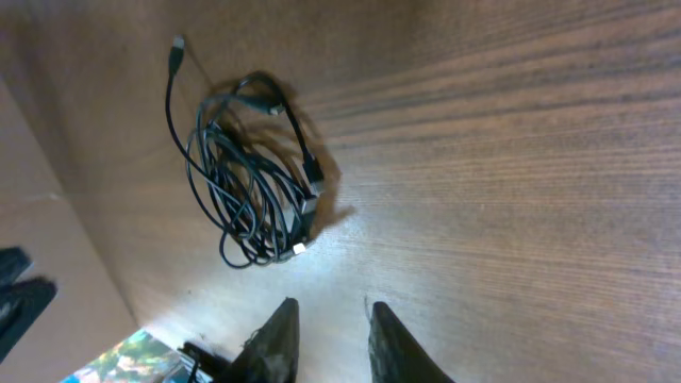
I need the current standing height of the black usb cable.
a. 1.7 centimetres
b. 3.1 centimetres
a
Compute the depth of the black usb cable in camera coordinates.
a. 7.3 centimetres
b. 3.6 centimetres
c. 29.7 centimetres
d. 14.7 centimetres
c
